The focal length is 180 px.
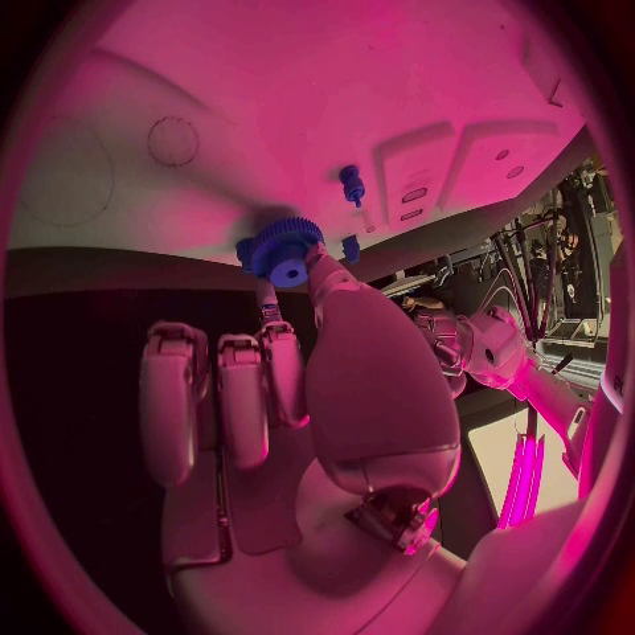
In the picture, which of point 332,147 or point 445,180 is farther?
point 445,180

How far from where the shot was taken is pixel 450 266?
1.015 metres

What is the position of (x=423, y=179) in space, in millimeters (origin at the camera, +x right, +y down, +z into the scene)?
(86, -85, 106)

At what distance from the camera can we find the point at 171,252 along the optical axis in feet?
0.387

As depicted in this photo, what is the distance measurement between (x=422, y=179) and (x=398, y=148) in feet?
0.140

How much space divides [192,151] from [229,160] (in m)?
0.019

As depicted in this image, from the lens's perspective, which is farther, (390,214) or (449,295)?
(449,295)

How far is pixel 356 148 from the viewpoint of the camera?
3.28 inches

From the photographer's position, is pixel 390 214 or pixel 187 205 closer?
pixel 187 205

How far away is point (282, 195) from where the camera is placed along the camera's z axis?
10.8cm

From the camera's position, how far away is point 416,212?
0.158m

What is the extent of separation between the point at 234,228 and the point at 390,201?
0.130 metres

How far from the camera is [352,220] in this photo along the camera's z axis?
0.545 ft

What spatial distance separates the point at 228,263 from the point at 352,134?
0.157 m

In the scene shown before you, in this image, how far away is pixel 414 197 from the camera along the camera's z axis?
130mm

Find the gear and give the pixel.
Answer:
[282, 246]

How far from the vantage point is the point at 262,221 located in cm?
13.0

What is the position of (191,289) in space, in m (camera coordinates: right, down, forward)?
(-0.167, -0.031, 0.209)
